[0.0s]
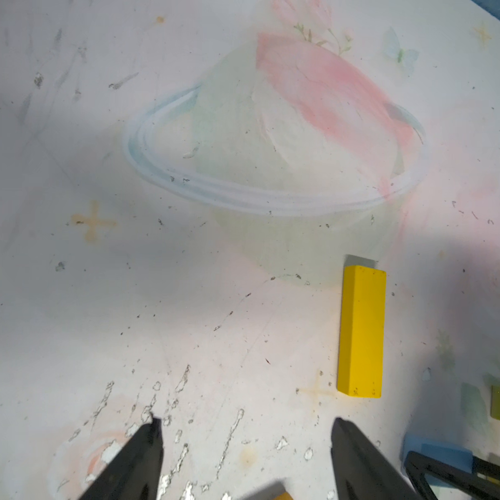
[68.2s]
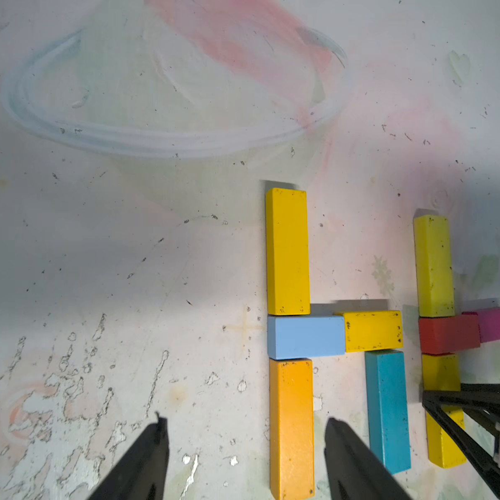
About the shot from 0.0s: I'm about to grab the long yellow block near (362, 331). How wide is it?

It measures about 3.3 centimetres.

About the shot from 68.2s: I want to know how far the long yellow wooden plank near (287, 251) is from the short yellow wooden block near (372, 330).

They're about 9.5 centimetres apart.

